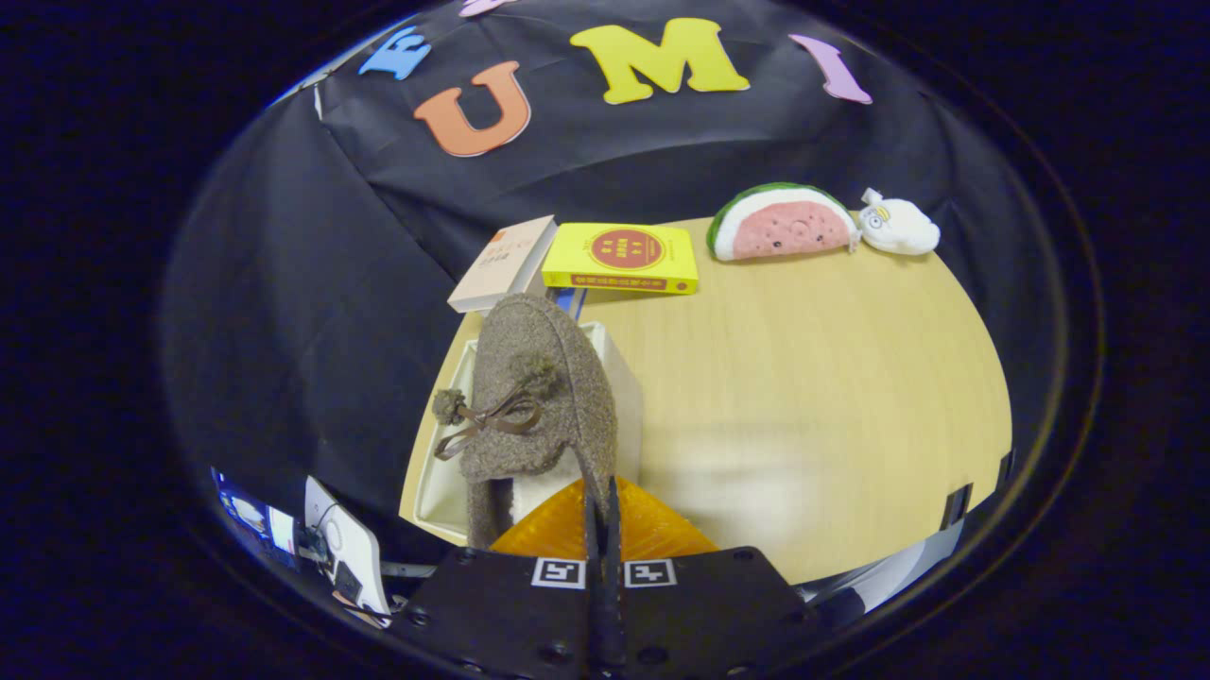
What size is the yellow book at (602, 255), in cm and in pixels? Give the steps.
Real span ≈ 25.9 cm
Edge pixels: (548, 253), (695, 261)
Span in pixels = √((695 − 548)² + (261 − 253)²) = 147 px
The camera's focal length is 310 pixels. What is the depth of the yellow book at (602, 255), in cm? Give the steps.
Distance = focal length × real span ÷ span in pixels = 310 × 25.9 ÷ 147 = 54.6 cm
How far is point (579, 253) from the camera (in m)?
0.511
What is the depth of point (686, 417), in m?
0.369
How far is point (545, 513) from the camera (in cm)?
10.4
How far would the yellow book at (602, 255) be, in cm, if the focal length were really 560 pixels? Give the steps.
Distance = focal length × real span ÷ span in pixels = 560 × 25.9 ÷ 147 = 98.7 cm
